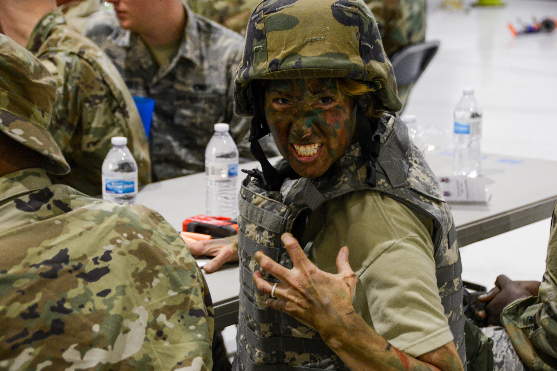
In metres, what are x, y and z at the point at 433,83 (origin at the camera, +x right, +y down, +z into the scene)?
(2.44, -1.60, 9.65)

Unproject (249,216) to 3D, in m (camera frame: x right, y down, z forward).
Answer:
(-0.07, 0.08, 1.52)

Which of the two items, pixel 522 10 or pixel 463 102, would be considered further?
pixel 522 10

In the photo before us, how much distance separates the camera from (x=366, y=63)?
1.33m

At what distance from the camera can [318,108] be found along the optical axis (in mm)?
1370

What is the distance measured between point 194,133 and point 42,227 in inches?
95.6

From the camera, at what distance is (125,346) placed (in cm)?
119

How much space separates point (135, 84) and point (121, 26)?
365 millimetres

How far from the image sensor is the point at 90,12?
446 cm

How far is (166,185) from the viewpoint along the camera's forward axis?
2723 millimetres

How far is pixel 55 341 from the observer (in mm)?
1116

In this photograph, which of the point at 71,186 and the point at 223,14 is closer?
the point at 71,186

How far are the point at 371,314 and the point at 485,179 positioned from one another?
5.77ft

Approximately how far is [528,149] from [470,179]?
165 inches

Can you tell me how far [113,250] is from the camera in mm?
1212

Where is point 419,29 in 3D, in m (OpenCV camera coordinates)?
(0.93, -1.03, 4.04)

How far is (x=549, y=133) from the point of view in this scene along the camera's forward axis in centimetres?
687

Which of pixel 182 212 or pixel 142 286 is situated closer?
pixel 142 286

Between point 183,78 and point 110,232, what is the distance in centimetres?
242

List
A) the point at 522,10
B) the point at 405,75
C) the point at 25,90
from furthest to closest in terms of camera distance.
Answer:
the point at 522,10 > the point at 405,75 > the point at 25,90

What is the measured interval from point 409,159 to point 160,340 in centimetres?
70

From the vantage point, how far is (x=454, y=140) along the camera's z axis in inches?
121

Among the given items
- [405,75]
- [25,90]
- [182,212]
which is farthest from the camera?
[405,75]
